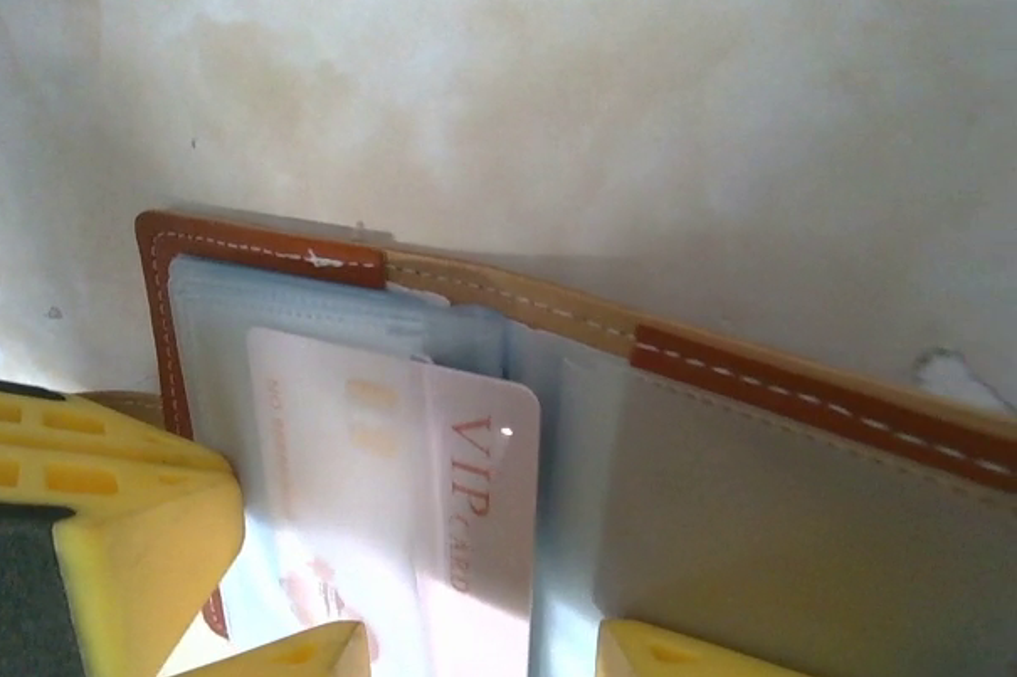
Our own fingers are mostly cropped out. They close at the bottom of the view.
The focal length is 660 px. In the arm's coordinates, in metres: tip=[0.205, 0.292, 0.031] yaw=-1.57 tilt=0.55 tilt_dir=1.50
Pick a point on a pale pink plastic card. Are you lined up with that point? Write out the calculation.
Pale pink plastic card: pixel (395, 496)
Going straight down, the gripper lands at: (510, 618)
Offset right in the picture ≈ -0.021 m
Offset up in the picture ≈ 0.015 m
Picture right, in the arm's axes = (cos(yaw), sin(yaw)) = (cos(-1.57), sin(-1.57)) = (0.001, -1.000)
Picture up, in the arm's axes = (-sin(yaw), cos(yaw)) = (1.000, 0.001)
Move = offset right * picture right + offset up * picture up = -0.021 * (0.001, -1.000) + 0.015 * (1.000, 0.001) = (0.015, 0.021) m
Goal = tip + move = (0.205, 0.292) + (0.015, 0.021) = (0.220, 0.313) m
Distance to move = sqrt(0.015^2 + 0.021^2) = 0.026 m
Lined up (within 0.02 m)? 0.026 >= 0.02, so no
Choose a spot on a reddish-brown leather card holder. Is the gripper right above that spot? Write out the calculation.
Reddish-brown leather card holder: pixel (782, 496)
Going straight down, the gripper lands at: (510, 618)
Offset right in the picture ≈ 0.032 m
Offset up in the picture ≈ 0.029 m
Picture right, in the arm's axes = (cos(yaw), sin(yaw)) = (cos(-1.57), sin(-1.57)) = (0.001, -1.000)
Picture up, in the arm's axes = (-sin(yaw), cos(yaw)) = (1.000, 0.001)
Move = offset right * picture right + offset up * picture up = 0.032 * (0.001, -1.000) + 0.029 * (1.000, 0.001) = (0.029, -0.032) m
Goal = tip + move = (0.205, 0.292) + (0.029, -0.032) = (0.234, 0.260) m
Distance to move = sqrt(0.029^2 + (-0.032)^2) = 0.043 m
Lined up (within 0.02 m)? 0.043 >= 0.02, so no
